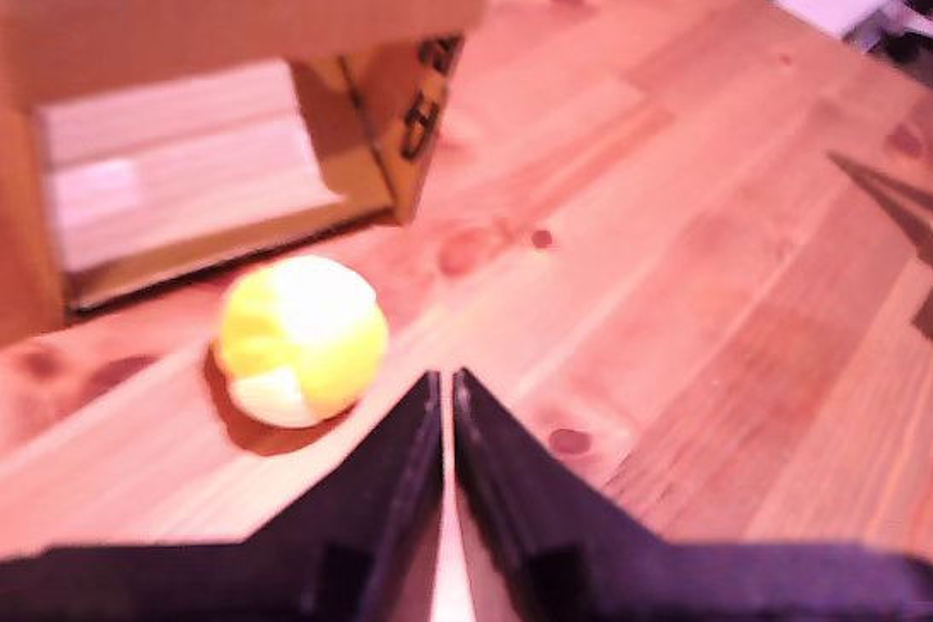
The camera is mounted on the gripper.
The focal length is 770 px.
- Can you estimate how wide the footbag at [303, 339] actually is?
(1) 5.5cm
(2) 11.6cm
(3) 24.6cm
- (1)
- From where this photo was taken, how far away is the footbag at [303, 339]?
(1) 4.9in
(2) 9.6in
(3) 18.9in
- (2)
